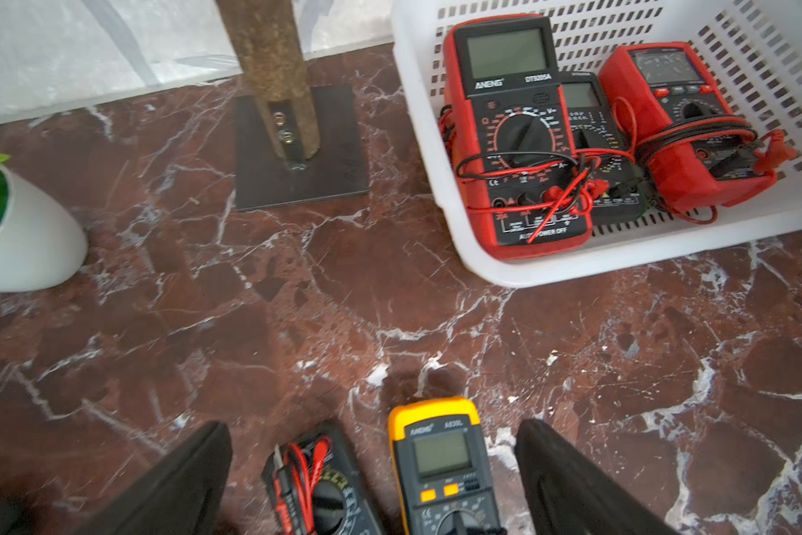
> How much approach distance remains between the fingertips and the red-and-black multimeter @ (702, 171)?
7.8 inches ahead.
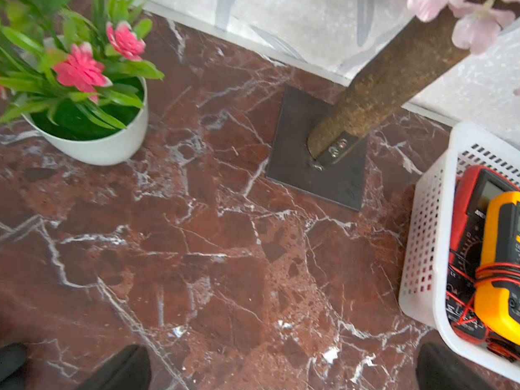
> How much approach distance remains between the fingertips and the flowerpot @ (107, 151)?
7.2 inches ahead.
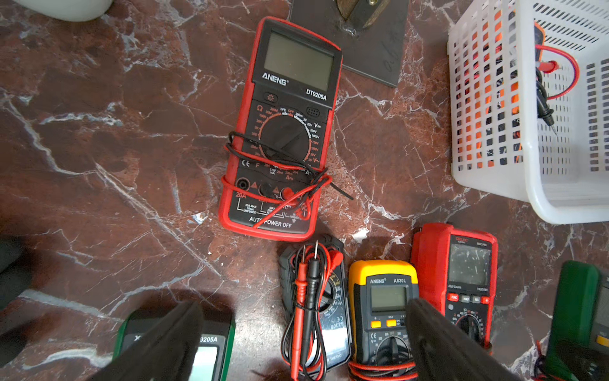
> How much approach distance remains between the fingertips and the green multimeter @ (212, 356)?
1.5 inches ahead.
